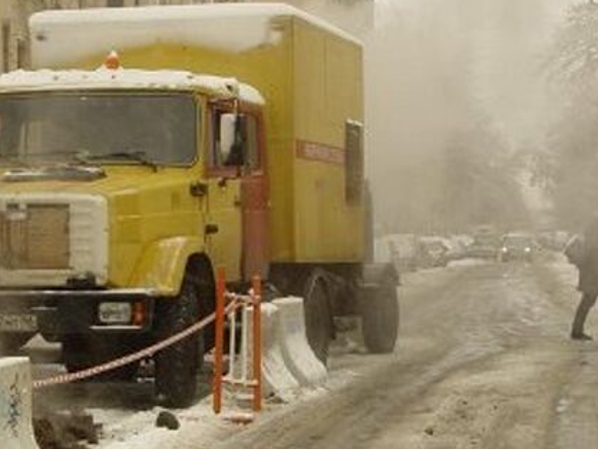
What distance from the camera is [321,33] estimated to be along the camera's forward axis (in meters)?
15.6

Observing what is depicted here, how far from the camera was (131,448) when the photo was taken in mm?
10145

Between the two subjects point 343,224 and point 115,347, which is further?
point 343,224

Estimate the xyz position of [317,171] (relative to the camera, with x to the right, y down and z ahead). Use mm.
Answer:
(181, -515, 15454)

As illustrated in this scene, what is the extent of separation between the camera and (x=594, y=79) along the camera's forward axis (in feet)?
181

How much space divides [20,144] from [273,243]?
2870mm

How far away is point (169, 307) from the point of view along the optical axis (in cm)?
1241

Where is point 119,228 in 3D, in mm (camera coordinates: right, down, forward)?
(-1349, 33, 11961)

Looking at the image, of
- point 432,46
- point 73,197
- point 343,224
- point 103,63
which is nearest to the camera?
point 73,197

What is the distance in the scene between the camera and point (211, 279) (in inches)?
519

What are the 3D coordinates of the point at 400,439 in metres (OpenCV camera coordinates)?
(0.69, 1.46, 10.88)

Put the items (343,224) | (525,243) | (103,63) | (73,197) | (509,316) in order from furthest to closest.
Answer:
(525,243) > (509,316) > (343,224) > (103,63) > (73,197)

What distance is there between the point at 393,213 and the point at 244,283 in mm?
58982

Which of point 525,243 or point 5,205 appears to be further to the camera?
point 525,243

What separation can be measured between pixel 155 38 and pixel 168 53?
194 millimetres

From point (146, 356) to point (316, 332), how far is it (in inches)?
146

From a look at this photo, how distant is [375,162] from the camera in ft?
129

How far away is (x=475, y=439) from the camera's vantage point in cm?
1088

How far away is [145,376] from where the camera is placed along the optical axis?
47.9 ft

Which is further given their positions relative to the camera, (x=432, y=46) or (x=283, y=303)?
(x=432, y=46)

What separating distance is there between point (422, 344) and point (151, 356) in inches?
308

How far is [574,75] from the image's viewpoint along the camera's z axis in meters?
53.7

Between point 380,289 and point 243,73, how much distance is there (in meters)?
4.58
